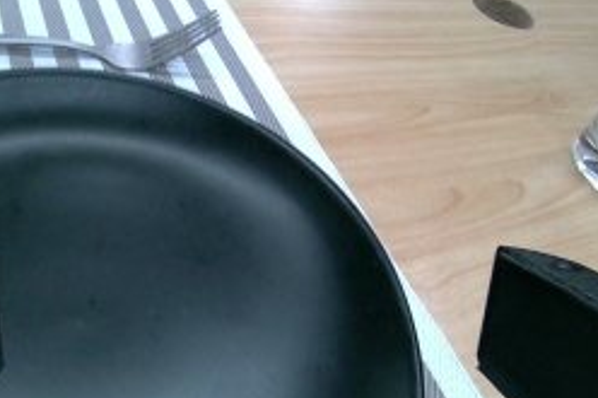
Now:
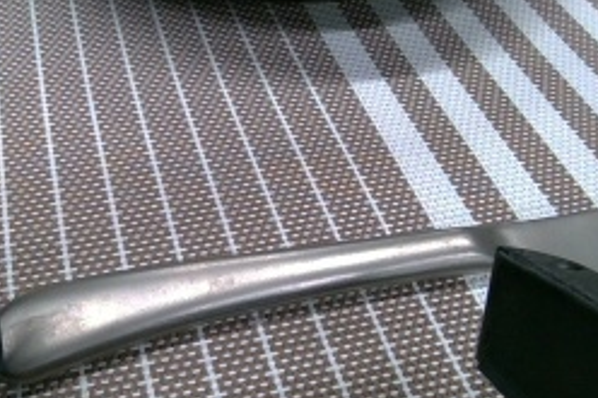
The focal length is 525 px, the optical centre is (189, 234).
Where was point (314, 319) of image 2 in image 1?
out of view
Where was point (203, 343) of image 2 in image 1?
out of view
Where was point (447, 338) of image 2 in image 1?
out of view
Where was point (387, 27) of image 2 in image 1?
out of view
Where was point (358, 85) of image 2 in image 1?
out of view
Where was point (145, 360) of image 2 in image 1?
out of view
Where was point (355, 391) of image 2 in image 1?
out of view
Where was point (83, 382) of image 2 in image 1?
out of view
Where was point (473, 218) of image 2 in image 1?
out of view
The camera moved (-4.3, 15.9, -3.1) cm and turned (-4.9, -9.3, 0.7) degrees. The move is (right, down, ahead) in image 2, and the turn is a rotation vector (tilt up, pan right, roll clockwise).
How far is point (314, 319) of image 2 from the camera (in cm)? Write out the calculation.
Match in image 1: out of view, so can't triangulate
Depth by eye ≈ 11.4 cm
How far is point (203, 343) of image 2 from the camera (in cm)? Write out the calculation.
Match in image 1: out of view, so can't triangulate
Depth by eye ≈ 11.0 cm
